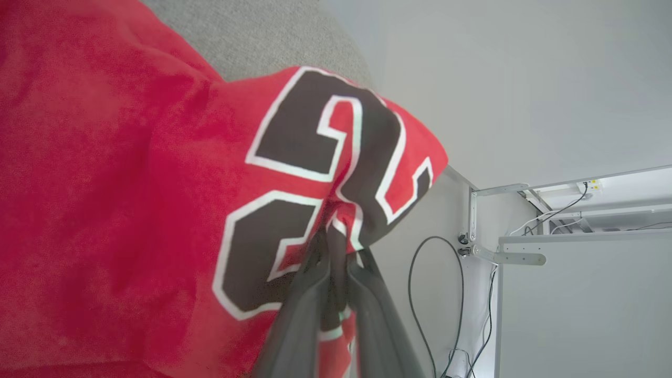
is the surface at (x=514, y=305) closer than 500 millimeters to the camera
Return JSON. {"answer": false}
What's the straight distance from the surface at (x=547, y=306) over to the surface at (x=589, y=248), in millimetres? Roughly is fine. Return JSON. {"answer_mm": 213}
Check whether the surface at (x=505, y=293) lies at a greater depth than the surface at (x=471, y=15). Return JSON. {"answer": true}
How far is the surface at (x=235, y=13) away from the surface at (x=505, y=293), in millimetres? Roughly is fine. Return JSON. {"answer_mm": 1025}
